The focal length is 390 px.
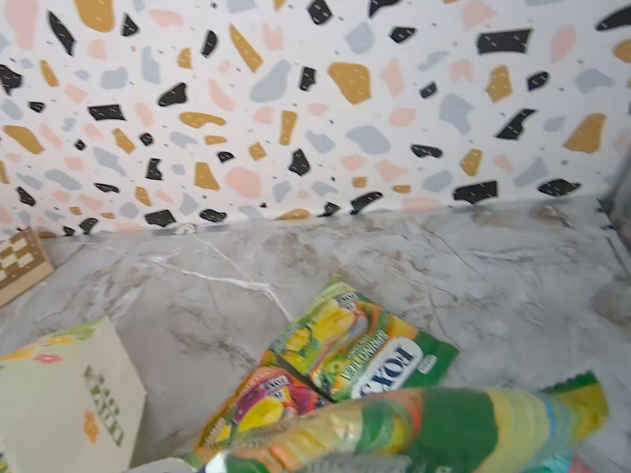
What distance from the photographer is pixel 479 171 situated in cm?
59.6

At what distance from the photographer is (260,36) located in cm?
48.0

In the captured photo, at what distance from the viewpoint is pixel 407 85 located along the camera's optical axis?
0.52m

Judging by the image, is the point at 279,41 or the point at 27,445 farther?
the point at 279,41

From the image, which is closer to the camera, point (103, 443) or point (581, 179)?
point (103, 443)

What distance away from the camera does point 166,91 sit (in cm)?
51.6

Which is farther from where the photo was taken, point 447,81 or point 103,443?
point 447,81

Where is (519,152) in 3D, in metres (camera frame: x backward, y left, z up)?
(-0.579, -0.249, 0.096)

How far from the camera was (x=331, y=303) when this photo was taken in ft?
1.56

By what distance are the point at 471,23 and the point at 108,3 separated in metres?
0.41

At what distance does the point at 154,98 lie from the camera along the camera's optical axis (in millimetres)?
521

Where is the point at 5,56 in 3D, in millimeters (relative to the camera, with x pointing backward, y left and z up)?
(-470, 412, 227)

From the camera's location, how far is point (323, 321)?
45.9cm

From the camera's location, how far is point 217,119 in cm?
54.5

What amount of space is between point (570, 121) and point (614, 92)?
0.140 feet

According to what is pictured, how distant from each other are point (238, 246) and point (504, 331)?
1.168 feet

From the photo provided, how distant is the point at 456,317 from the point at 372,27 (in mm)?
320
